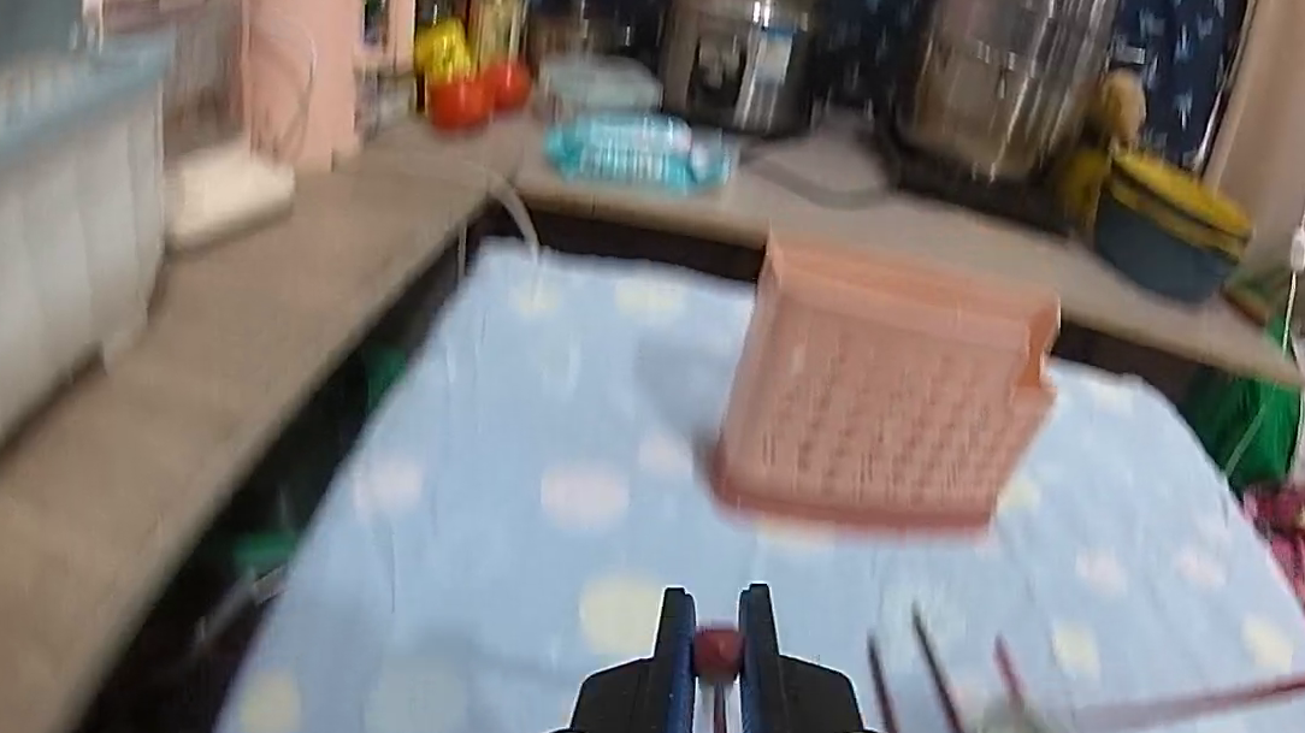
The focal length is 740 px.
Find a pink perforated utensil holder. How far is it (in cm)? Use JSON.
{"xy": [891, 391], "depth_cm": 38.1}
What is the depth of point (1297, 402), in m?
0.92
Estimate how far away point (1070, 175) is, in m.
1.05
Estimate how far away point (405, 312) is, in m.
0.55
